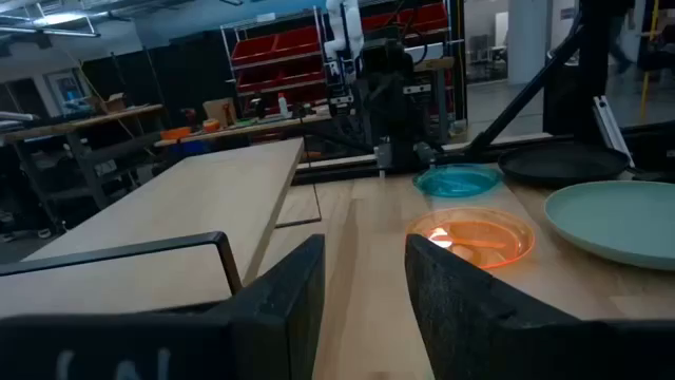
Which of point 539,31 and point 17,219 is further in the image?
point 539,31

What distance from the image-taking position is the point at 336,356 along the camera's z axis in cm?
32.2

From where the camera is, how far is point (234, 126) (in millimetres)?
3312

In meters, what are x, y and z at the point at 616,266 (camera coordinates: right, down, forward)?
(0.306, 0.080, 0.374)

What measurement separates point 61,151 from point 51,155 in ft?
0.39

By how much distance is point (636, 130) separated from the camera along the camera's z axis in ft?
2.39

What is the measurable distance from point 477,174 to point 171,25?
4642 millimetres

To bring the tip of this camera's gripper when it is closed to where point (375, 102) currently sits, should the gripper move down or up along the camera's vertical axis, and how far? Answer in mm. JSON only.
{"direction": "up", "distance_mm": 168}

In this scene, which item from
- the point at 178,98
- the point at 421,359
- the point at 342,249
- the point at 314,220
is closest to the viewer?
the point at 421,359

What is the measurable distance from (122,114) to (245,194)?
3737mm

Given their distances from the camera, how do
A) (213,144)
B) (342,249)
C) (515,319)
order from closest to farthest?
(515,319), (342,249), (213,144)

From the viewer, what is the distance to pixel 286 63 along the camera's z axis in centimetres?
344.0

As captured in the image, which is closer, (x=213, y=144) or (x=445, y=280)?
(x=445, y=280)

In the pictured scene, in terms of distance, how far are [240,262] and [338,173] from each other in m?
0.61

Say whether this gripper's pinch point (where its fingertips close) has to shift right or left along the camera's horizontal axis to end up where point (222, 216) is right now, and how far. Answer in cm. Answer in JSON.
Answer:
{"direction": "left", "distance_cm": 11.0}

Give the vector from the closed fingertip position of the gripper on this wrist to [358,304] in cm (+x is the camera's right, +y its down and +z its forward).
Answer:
(1.0, 10.6, 27.6)

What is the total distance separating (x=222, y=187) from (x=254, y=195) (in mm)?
65

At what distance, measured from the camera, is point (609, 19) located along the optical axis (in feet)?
2.11

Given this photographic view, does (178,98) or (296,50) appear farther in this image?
(178,98)

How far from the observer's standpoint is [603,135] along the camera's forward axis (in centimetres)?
67.2

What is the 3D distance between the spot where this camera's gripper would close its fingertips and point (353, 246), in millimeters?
406

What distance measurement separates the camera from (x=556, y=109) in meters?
0.82

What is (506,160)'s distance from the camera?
0.70m

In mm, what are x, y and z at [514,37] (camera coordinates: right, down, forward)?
(2211, -1981, 4295)

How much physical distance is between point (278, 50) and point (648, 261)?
354.3 centimetres

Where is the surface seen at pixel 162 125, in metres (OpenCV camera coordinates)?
(-1.968, -0.764, 3.781)

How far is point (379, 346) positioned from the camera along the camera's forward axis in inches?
12.74
